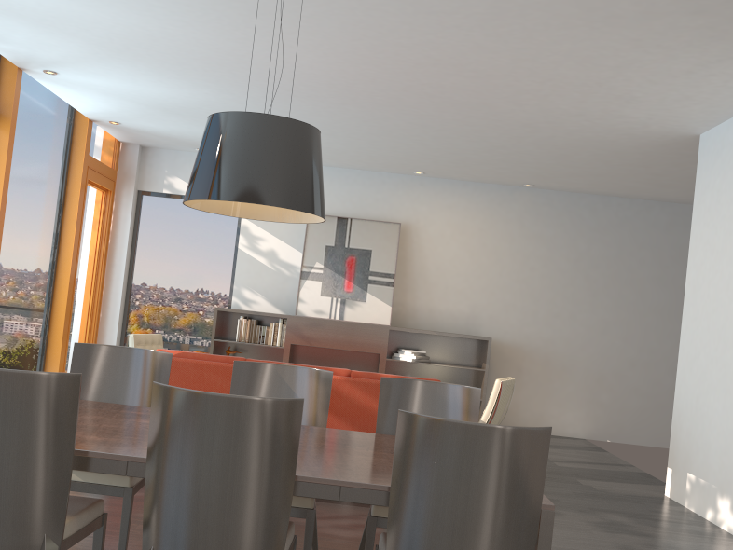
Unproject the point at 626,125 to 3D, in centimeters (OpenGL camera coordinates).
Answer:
(225, 130, -728)

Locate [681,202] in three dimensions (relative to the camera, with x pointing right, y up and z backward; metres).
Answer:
(4.03, 0.92, -10.75)

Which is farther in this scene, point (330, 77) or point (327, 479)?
point (330, 77)

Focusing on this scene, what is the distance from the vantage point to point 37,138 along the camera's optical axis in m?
8.49

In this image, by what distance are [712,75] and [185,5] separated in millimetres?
3601

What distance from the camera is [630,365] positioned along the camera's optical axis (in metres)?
10.7

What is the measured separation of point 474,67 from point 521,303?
16.9 ft

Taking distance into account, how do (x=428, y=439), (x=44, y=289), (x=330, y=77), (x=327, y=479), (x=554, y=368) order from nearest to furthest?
(x=428, y=439), (x=327, y=479), (x=330, y=77), (x=44, y=289), (x=554, y=368)

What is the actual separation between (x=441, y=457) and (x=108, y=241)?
29.3ft

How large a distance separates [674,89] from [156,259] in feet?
22.8

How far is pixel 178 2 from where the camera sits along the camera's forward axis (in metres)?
5.39

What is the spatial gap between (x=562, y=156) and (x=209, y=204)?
19.8 ft

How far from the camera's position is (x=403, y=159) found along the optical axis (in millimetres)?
9850

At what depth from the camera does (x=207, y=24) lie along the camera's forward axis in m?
5.77

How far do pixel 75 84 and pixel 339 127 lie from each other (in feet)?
8.56

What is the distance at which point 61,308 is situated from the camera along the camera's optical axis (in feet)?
30.4

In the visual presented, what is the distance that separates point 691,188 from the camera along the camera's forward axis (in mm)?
9770

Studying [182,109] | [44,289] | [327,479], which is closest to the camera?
[327,479]

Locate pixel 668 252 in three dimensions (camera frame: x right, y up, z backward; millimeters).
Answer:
(3885, 292, -10796)

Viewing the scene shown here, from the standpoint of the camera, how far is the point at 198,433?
7.96 feet

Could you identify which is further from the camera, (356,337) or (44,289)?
(356,337)

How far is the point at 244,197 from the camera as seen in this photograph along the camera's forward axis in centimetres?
299

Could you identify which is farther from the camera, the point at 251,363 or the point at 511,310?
the point at 511,310
